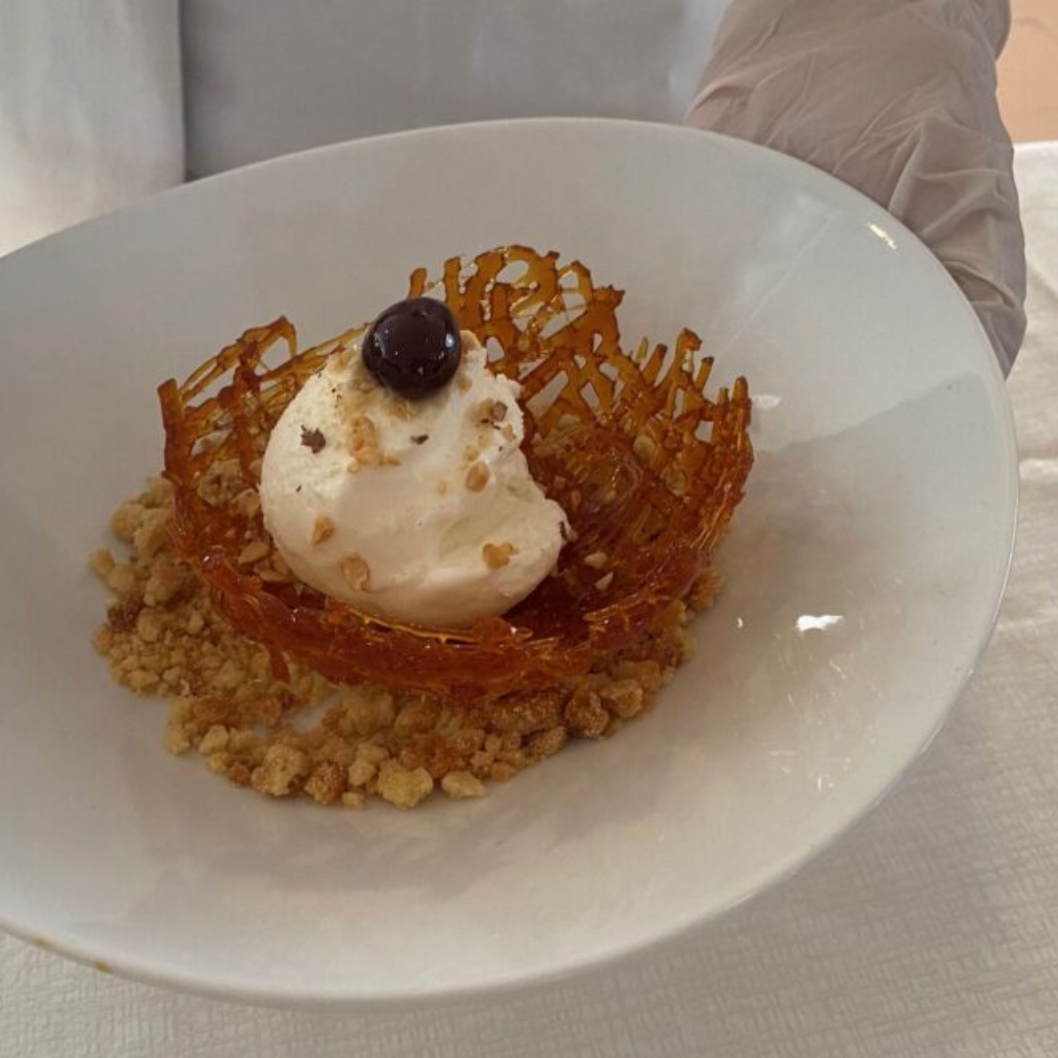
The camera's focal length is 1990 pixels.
width of the caramel basket at (572, 442) (centimetres)? Leave out the unit.

12.0

How broad is the dark amarena cherry at (414, 347) (centimetres)? Leave out the unit.

1.9

What would you say the width of the scoop of vanilla ice cream at (409, 495) is (centimetres)? Leave out the unit.

6.1

